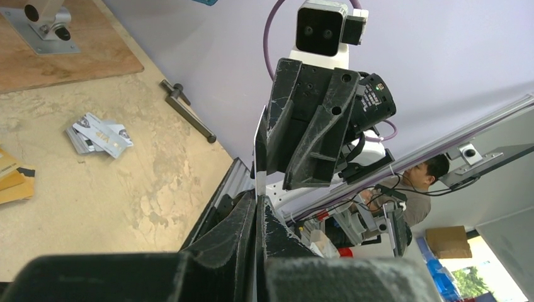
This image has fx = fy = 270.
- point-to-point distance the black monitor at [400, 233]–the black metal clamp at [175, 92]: 781 millimeters.
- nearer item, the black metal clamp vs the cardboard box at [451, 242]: The black metal clamp.
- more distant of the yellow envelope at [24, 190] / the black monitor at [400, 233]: The black monitor.
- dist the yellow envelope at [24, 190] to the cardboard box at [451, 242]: 3286 millimeters.
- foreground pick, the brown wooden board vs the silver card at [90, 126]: The silver card.
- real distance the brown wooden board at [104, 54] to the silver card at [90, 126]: 249 millimeters.
